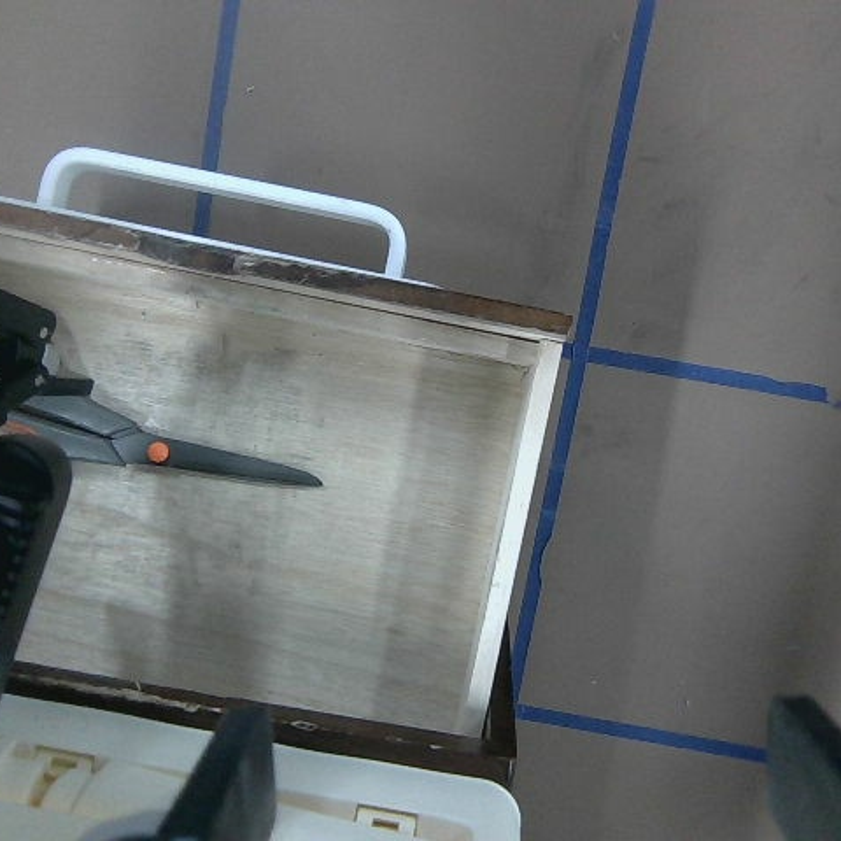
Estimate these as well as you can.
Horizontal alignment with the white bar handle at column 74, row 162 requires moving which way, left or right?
left
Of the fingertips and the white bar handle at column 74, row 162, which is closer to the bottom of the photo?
the fingertips
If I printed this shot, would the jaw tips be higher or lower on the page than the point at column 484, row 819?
higher
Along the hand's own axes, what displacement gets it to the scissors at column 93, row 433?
left by 0.188 metres, then up by 0.029 metres, then forward by 0.235 metres
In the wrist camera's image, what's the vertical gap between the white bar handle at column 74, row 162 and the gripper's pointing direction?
up by 0.152 metres
